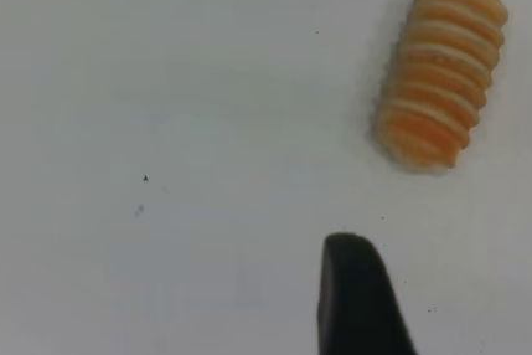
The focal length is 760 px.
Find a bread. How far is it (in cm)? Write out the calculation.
Location: (440, 70)
Edge pixels: (392, 55), (488, 86)
Size in pixels = sqrt((488 - 392)**2 + (86 - 55)**2) = 101 px
Actual size ~ 6.3 cm
Depth = focal length * actual size / size in pixels = 760 * 6.3 / 101 = 47.4 cm
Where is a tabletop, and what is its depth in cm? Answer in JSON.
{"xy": [140, 55], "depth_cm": 53.8}
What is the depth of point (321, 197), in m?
0.490
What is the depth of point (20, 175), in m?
0.500
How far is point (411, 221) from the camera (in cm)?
48.2
